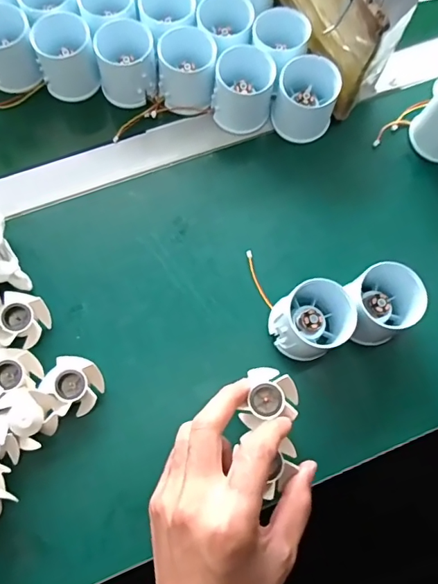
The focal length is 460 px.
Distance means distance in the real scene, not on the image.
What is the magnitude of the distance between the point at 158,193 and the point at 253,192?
0.086 m

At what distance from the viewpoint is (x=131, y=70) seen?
420 millimetres

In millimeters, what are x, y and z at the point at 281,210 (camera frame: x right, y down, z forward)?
(56, -74, 425)

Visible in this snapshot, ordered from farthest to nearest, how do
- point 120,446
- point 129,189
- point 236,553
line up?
point 129,189
point 120,446
point 236,553

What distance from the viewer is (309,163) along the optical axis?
0.442 metres

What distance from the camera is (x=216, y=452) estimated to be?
0.933 feet

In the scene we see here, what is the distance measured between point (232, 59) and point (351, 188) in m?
0.160

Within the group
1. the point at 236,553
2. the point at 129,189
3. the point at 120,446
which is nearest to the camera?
the point at 236,553

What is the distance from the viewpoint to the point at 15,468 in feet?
1.075

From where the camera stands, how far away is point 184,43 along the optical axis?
43.8 centimetres

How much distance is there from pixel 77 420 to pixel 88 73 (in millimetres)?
316

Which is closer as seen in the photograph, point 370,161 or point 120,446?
point 120,446

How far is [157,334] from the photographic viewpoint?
37.8cm

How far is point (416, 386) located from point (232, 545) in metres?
0.218

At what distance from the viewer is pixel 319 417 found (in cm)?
38.1

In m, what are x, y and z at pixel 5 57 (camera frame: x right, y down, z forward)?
(-0.196, -0.214, 0.425)

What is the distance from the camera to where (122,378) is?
365mm

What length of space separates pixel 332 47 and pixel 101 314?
306 millimetres

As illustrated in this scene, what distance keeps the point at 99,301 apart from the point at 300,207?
7.82 inches

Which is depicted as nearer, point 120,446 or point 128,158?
point 120,446

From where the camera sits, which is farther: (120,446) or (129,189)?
(129,189)

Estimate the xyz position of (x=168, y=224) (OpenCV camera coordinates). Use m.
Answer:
(-0.045, -0.060, 0.410)

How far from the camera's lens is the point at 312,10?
425 mm
